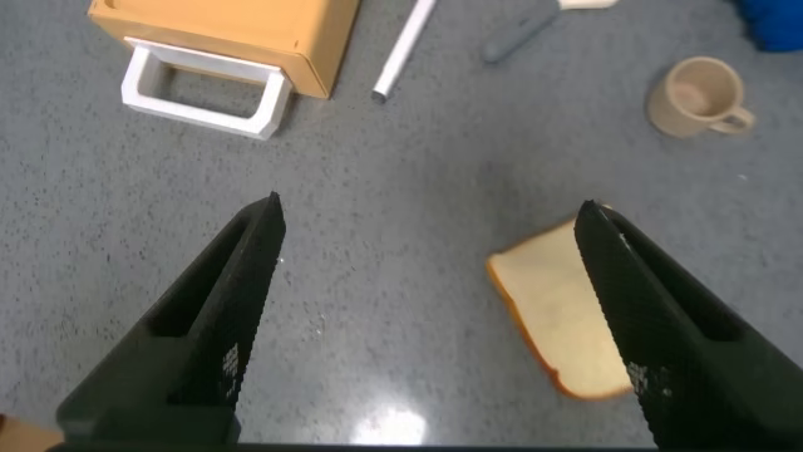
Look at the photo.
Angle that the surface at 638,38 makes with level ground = 0°
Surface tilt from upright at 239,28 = 76°
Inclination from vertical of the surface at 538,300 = 90°
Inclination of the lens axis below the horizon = 79°
